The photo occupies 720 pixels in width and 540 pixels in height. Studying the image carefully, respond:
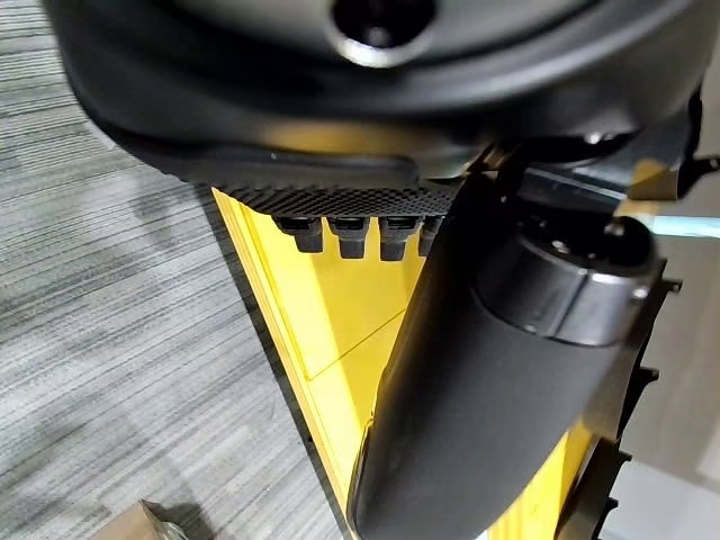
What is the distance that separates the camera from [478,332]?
0.060m

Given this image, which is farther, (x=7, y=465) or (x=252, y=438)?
(x=252, y=438)

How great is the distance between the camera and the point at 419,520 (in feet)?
0.281

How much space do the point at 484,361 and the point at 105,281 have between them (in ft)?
2.113

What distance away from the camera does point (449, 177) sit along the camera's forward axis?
2.43 inches

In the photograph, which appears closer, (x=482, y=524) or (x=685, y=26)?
(x=685, y=26)

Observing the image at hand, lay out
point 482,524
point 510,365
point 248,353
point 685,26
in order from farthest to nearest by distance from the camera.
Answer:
1. point 248,353
2. point 482,524
3. point 510,365
4. point 685,26

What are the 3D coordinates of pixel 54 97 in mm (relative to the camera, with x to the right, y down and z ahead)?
(-427, -251, 447)

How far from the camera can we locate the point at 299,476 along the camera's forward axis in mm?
954

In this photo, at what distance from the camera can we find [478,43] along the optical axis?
0.040 m

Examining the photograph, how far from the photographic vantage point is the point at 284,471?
905 mm

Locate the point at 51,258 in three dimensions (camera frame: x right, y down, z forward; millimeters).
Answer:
(-457, -38, 479)

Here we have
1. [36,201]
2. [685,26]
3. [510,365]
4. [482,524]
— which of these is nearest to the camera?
[685,26]

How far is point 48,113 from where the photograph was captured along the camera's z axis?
0.446 m

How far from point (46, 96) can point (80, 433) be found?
499 millimetres

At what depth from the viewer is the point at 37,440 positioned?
503 millimetres

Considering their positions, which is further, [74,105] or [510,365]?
[74,105]

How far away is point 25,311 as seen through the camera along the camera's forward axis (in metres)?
0.470

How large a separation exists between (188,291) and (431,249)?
2.170 ft

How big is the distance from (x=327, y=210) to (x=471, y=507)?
3.47 inches

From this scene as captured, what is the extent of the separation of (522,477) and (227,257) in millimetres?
683

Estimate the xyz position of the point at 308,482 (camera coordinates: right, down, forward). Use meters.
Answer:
(-0.193, 0.569, 0.990)

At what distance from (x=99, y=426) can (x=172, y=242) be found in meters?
0.326
